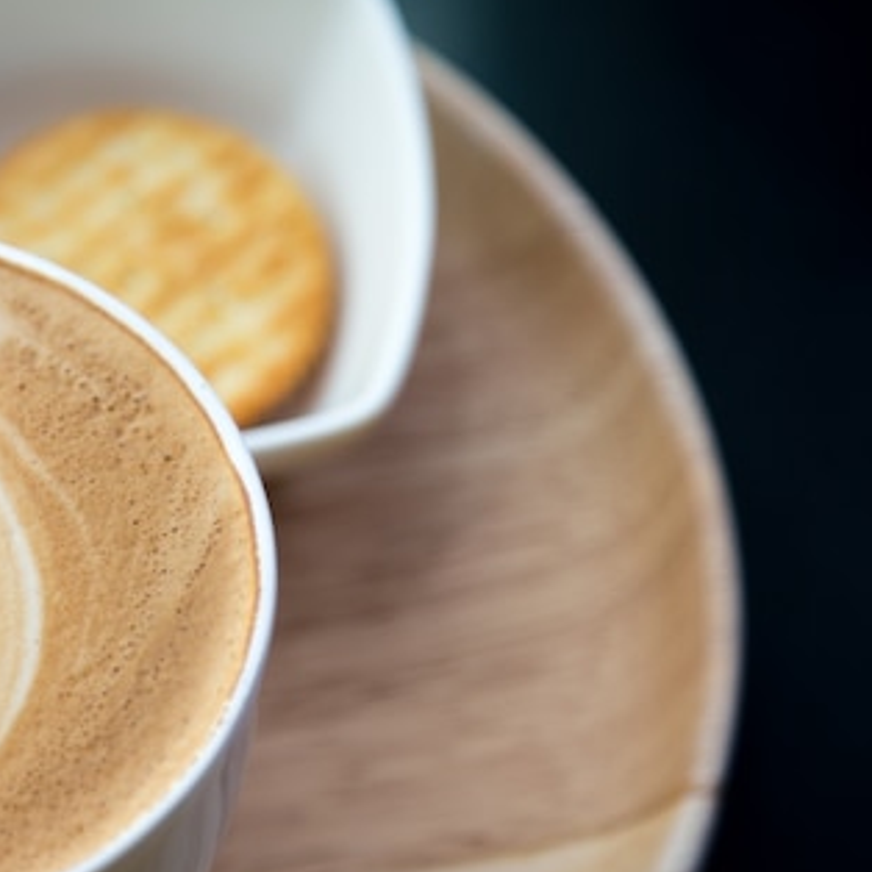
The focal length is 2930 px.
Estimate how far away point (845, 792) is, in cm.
42.4
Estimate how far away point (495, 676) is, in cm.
36.8
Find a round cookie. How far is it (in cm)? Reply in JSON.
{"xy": [176, 240], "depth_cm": 40.9}
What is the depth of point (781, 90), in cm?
51.8
